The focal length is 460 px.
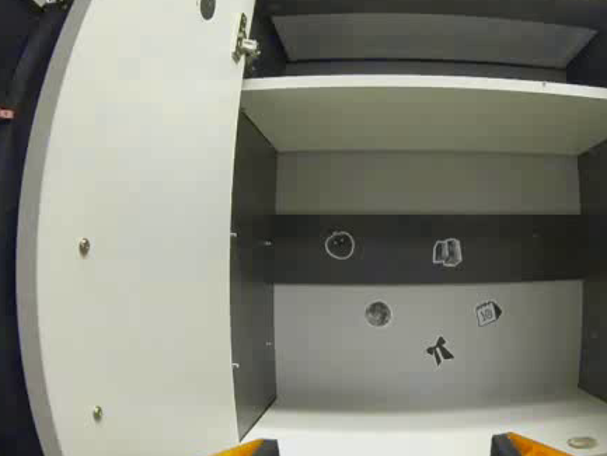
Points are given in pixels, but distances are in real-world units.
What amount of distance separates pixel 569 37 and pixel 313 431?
73.3cm

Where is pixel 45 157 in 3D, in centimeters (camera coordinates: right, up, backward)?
(-12.4, 3.7, -18.5)

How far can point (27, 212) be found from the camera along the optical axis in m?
0.18

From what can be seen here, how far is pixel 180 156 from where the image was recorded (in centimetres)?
33.2

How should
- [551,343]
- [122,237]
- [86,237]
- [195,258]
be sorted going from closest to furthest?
[86,237]
[122,237]
[195,258]
[551,343]

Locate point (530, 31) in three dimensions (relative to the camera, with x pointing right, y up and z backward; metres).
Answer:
(0.318, 0.334, -0.537)

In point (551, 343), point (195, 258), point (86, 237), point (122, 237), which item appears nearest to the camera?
point (86, 237)

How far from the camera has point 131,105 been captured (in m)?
0.26

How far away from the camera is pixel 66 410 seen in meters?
0.18

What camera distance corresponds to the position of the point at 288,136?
0.64 metres

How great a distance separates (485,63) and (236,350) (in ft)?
2.08

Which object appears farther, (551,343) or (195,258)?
(551,343)

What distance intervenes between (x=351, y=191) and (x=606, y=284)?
16.42 inches

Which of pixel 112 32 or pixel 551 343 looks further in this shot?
pixel 551 343

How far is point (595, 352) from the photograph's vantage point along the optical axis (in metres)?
0.54

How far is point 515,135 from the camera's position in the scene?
56.2cm

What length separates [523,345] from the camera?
615 millimetres

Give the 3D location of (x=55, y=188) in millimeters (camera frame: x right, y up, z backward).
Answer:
(-122, 21, -193)

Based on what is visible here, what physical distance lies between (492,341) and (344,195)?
1.141ft

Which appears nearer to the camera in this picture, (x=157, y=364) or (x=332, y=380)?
(x=157, y=364)

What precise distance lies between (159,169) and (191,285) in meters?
0.11

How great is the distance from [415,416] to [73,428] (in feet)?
1.63

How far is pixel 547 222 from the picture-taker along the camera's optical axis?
628mm
